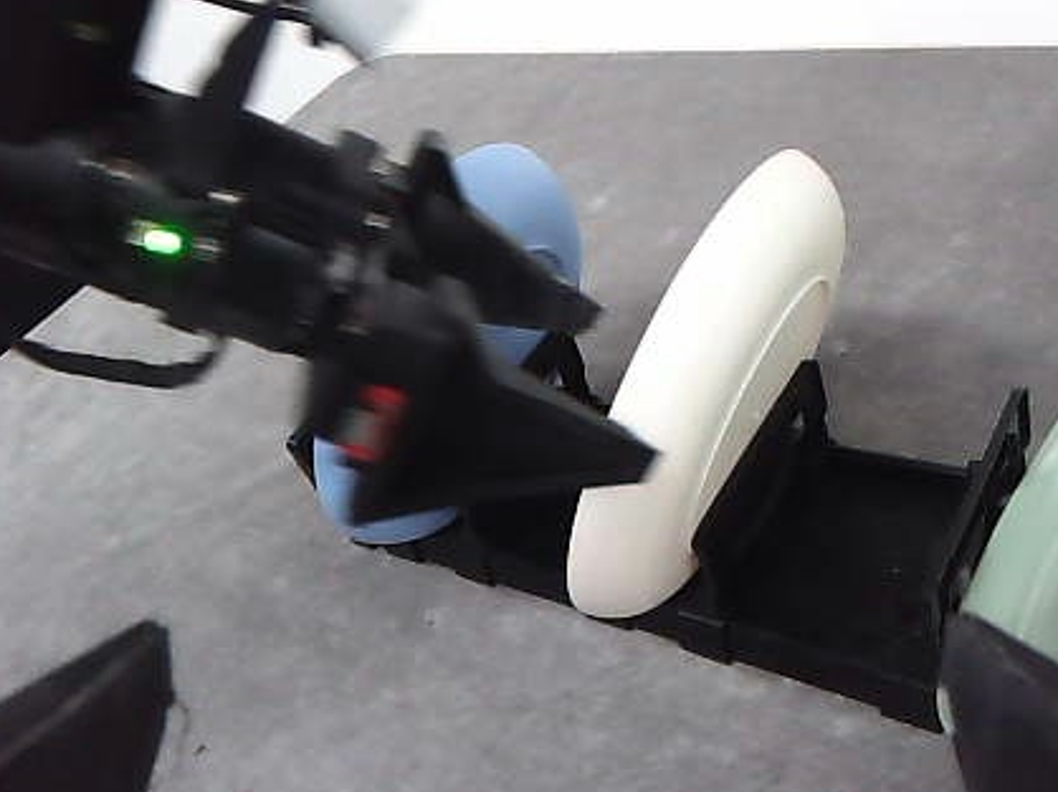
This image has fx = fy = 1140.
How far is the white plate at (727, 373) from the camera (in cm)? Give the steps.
Real size ~ 17.7 cm
Edges: (582, 607), (823, 171)
Size in pixels = sqrt((823 - 582)**2 + (607 - 171)**2) = 498 px
Depth = focal length * real size / size in pixels = 1140 * 17.7 / 498 = 40.5 cm
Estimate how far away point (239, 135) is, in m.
0.31
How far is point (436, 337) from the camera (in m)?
0.30
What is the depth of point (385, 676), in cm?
53.7
